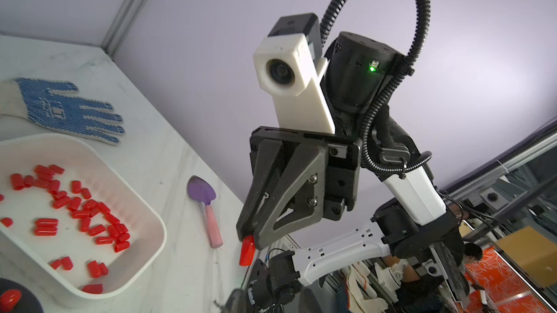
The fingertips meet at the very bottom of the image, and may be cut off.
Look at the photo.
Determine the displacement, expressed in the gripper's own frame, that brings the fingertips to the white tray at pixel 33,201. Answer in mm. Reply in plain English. Measured from the fingertips in the gripper frame, the white tray at pixel 33,201 lies 365 mm left, 104 mm down and 227 mm forward.
